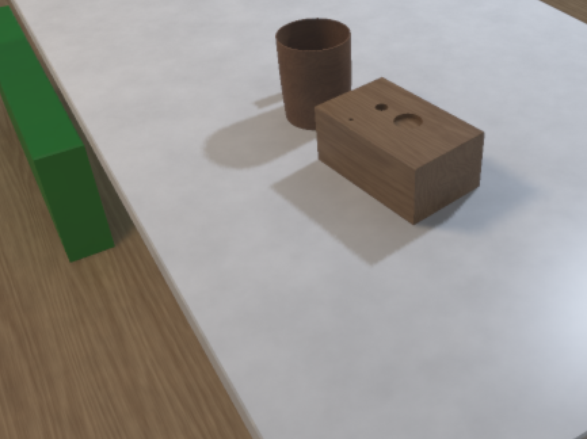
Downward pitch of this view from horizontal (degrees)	39
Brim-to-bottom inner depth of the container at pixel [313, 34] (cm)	10.2
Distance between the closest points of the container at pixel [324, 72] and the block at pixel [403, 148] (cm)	3.6
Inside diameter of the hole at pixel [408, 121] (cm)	3.1
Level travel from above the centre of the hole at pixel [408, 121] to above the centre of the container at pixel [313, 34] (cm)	17.0
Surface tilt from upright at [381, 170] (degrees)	0
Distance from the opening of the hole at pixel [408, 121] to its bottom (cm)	0.6
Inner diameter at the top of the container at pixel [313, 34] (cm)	8.5
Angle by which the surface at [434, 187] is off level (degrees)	90
